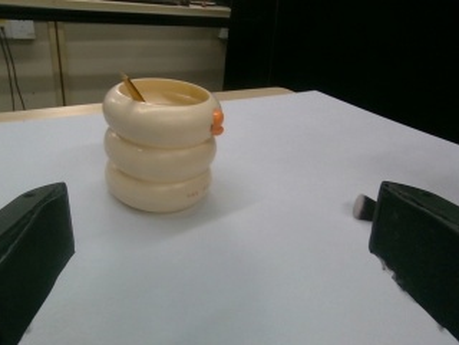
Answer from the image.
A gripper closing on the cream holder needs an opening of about 9.3 cm.
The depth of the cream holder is 24.2 cm.
